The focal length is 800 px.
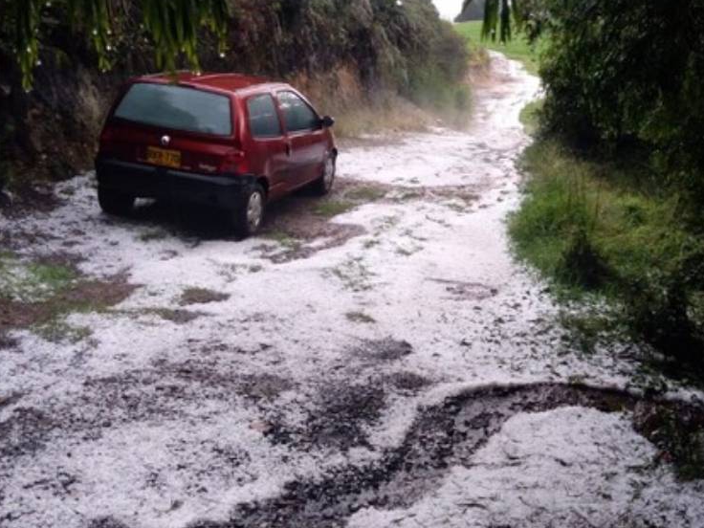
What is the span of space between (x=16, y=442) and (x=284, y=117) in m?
6.65

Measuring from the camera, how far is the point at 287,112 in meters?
10.8

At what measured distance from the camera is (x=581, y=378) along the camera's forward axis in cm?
605

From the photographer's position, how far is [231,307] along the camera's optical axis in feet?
23.2

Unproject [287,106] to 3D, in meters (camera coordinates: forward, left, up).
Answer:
(10.79, 0.87, 2.12)

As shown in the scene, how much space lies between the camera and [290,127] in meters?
10.8

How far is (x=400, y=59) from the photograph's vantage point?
23.5 meters

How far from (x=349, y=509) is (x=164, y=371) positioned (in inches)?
80.1

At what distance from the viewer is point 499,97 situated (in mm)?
33710

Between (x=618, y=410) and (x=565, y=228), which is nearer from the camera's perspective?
(x=618, y=410)

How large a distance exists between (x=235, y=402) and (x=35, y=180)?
6409 millimetres

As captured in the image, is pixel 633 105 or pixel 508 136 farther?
pixel 508 136

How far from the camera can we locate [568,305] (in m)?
7.65

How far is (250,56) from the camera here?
662 inches

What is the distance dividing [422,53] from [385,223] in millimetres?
16586

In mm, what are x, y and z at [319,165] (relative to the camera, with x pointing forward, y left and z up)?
(11972, 488, 1468)

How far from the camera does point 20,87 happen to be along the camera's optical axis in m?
10.5

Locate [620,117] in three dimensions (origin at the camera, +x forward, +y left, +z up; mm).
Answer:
(5886, -2009, 1099)

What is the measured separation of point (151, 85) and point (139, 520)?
20.8 ft

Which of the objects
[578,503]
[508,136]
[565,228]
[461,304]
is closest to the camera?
[578,503]

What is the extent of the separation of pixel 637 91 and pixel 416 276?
356cm

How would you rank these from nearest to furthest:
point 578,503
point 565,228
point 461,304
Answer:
point 578,503 → point 461,304 → point 565,228

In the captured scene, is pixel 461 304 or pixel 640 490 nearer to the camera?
pixel 640 490
